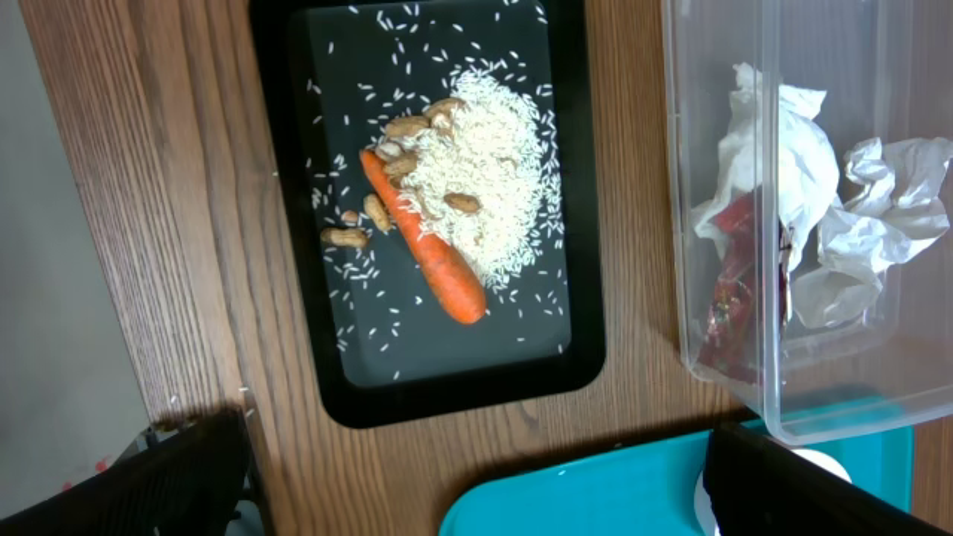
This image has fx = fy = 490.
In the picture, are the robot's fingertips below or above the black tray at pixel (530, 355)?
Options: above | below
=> below
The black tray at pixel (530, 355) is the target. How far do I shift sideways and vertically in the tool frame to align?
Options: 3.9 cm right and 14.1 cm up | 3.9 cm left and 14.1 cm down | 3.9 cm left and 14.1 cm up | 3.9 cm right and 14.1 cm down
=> 3.9 cm right and 14.1 cm down
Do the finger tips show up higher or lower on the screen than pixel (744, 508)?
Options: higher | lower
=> higher
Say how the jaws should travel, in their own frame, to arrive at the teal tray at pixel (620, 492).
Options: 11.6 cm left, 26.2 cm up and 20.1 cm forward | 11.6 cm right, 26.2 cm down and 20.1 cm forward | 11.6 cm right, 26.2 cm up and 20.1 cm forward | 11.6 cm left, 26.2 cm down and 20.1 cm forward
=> 11.6 cm right, 26.2 cm down and 20.1 cm forward
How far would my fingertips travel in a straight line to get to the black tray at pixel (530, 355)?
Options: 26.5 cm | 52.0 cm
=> 26.5 cm
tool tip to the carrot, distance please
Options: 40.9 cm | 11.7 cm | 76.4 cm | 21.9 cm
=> 21.9 cm
